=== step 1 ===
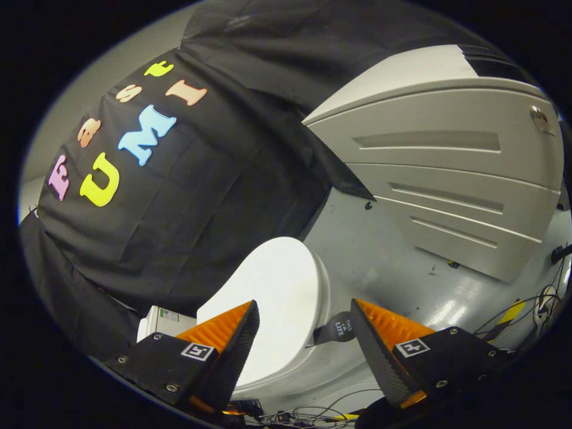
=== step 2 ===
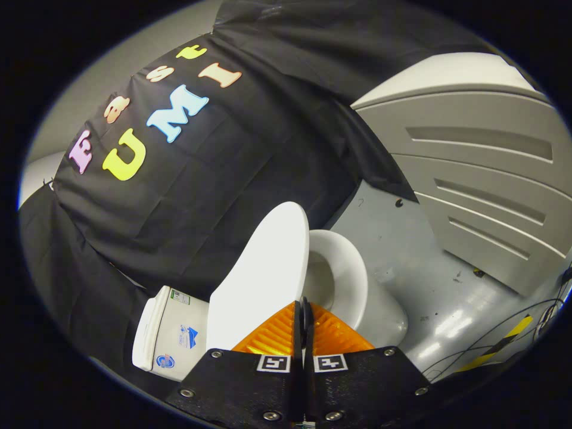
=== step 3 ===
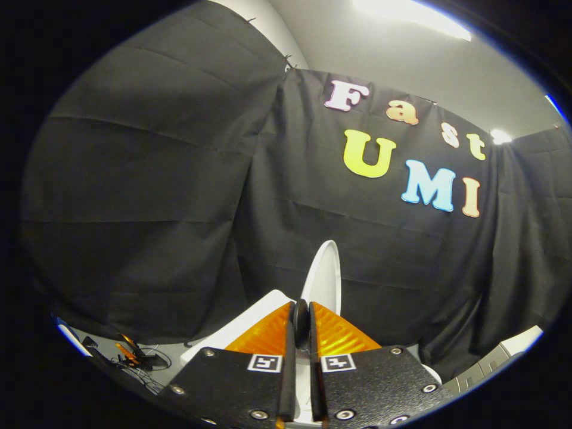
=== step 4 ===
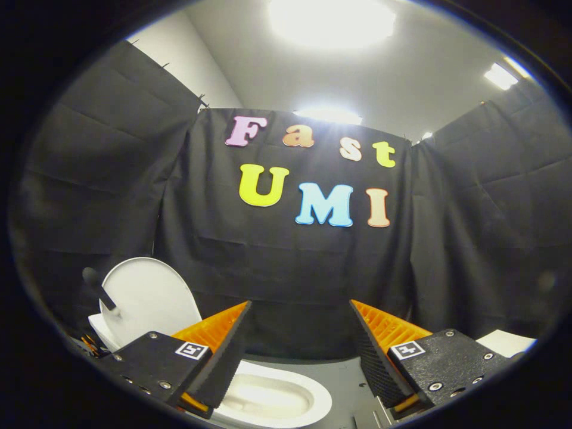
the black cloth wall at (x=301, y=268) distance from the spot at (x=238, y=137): 118.9 centimetres
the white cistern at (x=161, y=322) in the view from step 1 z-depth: 38.0 centimetres
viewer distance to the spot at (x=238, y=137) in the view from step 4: 140.0 centimetres
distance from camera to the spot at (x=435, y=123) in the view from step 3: 101.3 centimetres
